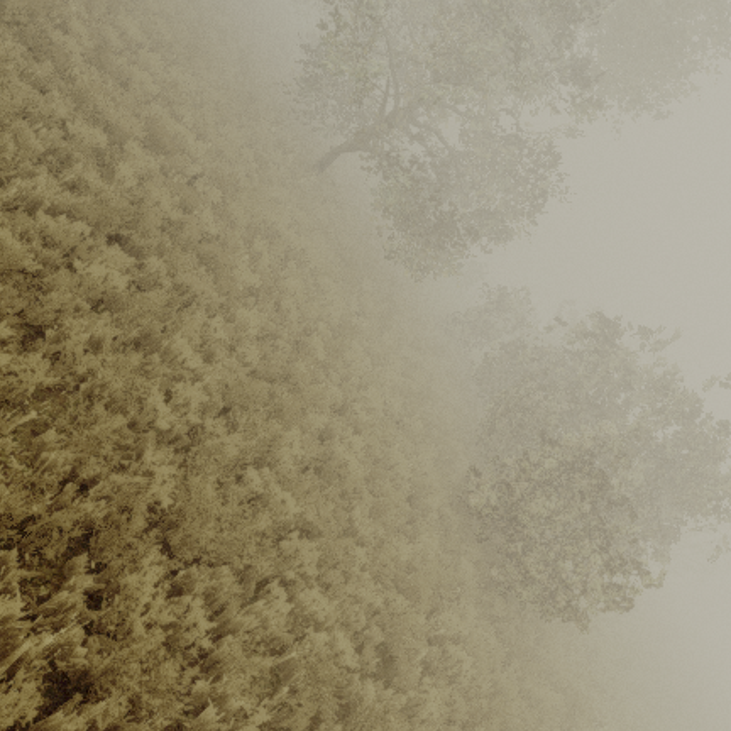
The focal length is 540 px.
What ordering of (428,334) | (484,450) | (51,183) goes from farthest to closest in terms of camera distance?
1. (428,334)
2. (484,450)
3. (51,183)

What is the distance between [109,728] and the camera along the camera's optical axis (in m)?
4.21

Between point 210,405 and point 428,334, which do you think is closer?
point 210,405

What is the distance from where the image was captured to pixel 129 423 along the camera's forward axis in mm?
6270

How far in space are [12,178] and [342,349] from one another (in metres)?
6.83

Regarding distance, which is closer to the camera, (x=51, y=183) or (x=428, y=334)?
(x=51, y=183)

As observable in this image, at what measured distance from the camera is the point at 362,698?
6.48 m

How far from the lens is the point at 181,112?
12328 mm

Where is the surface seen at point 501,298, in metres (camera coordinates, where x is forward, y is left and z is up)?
(24.21, -6.33, 3.06)

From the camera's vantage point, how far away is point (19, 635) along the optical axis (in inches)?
158

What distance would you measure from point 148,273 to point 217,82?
1099 cm

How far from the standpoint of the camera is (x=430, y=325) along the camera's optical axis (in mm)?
21935

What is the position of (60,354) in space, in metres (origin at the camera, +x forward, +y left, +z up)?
(6.12, 3.18, 0.12)

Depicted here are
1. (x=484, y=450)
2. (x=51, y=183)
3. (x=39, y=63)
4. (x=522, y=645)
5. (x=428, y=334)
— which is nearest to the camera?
(x=51, y=183)

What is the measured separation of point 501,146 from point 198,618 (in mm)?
17451

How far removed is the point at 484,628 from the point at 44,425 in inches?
324

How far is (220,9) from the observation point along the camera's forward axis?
24154mm

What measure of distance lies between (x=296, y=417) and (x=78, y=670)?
456 centimetres

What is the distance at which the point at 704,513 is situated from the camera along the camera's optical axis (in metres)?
13.4

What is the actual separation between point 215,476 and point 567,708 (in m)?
9.45

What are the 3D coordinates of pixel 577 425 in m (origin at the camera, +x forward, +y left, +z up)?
(16.23, -6.66, -1.87)

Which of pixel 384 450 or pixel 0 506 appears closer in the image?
pixel 0 506
